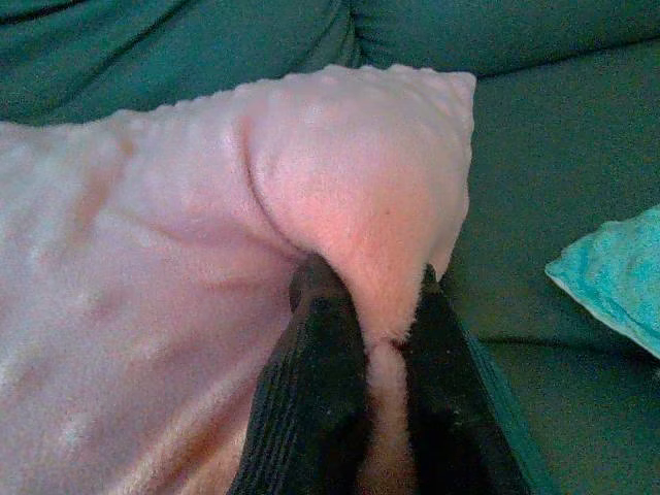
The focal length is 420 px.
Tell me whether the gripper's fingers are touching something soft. Yes, they are.
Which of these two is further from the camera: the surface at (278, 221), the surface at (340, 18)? The farther one is the surface at (340, 18).
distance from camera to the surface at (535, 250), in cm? Maybe 27.2 cm.
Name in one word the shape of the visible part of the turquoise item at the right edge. Triangular
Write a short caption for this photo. Two black gripper fingers pinch a fuzzy pink pillow on a dark green sofa.
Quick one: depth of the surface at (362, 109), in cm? Its depth is about 10.5 cm.
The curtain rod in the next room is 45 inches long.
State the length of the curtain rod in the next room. The curtain rod in the next room is 45 inches long.
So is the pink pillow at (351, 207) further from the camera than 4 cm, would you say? yes
